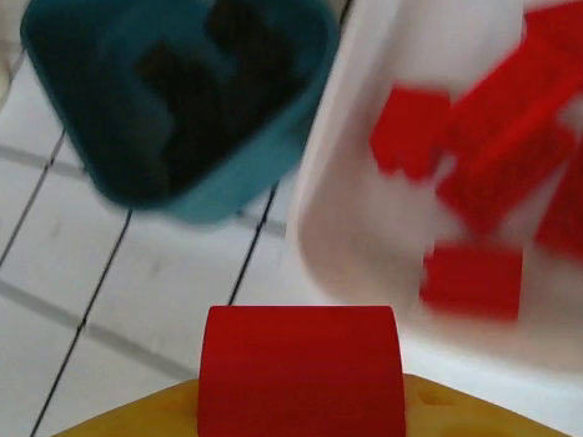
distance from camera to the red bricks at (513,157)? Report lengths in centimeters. 23.9 cm
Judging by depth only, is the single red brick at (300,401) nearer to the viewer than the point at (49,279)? yes
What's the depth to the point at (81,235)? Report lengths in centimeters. 35.3 cm
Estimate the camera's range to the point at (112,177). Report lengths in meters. 0.292 m
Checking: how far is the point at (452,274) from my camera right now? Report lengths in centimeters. 22.4 cm
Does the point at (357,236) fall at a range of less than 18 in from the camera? yes
